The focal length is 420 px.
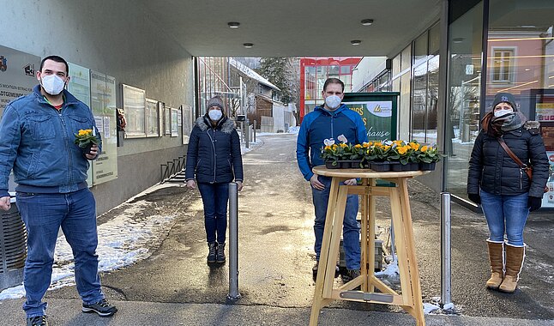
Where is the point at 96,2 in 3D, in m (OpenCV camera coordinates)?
(-2.98, -2.65, 6.89)

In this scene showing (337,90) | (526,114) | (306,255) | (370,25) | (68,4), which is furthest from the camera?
(370,25)

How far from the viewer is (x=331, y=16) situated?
9.49 metres

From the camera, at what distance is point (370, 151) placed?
9.50ft

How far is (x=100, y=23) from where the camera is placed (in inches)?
278

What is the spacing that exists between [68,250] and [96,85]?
2.86 meters

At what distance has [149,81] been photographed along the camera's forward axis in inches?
385

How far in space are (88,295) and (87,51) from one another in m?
4.58

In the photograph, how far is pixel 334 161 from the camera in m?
2.95

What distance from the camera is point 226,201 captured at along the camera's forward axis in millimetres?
4617

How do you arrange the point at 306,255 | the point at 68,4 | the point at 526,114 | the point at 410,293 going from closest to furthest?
the point at 410,293
the point at 306,255
the point at 68,4
the point at 526,114

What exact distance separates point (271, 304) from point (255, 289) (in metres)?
0.38

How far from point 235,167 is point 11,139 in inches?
85.7

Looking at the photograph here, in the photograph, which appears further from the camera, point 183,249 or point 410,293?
point 183,249

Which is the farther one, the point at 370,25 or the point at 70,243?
the point at 370,25

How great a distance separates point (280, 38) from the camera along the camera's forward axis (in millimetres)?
11578

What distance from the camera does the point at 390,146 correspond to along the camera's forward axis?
286 cm

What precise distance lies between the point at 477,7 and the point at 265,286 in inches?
249

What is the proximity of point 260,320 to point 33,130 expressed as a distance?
7.10ft

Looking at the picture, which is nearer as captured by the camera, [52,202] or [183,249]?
[52,202]

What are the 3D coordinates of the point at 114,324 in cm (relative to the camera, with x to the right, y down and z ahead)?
(-124, 123, 319)

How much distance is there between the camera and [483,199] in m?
3.91

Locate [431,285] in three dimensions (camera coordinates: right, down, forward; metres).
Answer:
(1.48, 1.17, 4.00)
